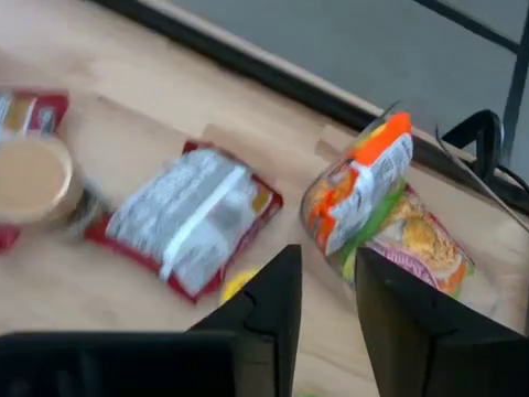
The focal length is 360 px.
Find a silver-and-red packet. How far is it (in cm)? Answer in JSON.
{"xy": [189, 216], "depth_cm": 29.9}
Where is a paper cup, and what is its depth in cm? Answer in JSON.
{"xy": [20, 175], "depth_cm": 23.0}
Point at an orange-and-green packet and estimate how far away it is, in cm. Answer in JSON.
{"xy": [363, 199], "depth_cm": 27.7}
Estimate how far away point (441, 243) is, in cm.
34.4
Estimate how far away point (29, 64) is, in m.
0.361
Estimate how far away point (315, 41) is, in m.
1.511
